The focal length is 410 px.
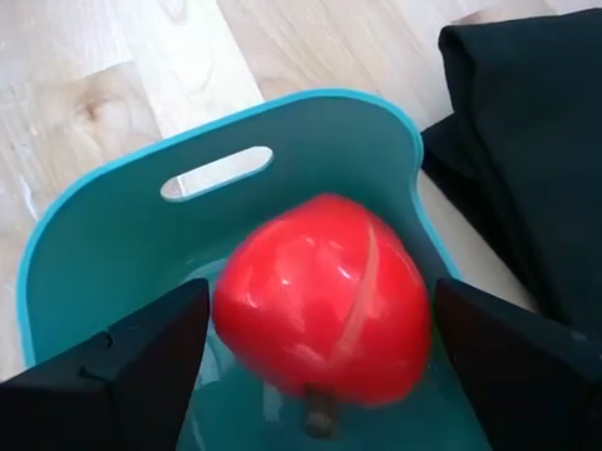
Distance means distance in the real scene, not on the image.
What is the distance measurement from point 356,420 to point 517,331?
0.234ft

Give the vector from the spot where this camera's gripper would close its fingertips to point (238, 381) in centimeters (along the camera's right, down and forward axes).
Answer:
(-2.8, 3.2, 2.5)

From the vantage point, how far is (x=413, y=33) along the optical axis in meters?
0.183

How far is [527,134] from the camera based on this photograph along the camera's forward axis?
0.434 feet

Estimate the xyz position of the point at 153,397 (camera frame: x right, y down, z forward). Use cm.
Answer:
(-2.7, 3.1, 7.2)

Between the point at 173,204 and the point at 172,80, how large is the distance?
0.282 feet

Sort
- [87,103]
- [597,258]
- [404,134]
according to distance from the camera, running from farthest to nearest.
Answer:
[87,103]
[597,258]
[404,134]

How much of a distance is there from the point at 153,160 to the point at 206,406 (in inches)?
3.28

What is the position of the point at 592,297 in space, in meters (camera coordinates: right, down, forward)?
(0.088, 0.022, 0.124)

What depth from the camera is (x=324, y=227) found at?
10.1cm

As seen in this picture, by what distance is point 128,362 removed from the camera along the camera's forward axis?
6.3cm

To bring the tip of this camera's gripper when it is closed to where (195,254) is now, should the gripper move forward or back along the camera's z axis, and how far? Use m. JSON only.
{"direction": "forward", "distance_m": 0.033}

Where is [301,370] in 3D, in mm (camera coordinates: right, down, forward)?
(0, 33, 93)

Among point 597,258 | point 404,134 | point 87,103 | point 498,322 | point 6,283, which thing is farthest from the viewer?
point 87,103

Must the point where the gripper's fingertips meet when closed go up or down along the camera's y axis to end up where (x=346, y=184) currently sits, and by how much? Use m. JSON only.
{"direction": "up", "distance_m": 0.033}

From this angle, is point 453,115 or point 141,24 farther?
point 141,24

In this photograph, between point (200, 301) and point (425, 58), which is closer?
point (200, 301)

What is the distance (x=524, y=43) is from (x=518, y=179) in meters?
0.047

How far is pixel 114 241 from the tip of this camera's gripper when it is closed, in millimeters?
61

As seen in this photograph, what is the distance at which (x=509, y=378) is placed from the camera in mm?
78

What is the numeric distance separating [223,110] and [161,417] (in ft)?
0.424

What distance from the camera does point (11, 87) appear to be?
0.180m

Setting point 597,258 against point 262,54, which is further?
point 262,54

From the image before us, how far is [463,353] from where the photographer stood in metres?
0.094

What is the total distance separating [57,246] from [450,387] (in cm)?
11.9

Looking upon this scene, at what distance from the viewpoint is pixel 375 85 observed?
17.4cm

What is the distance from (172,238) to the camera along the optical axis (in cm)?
13.1
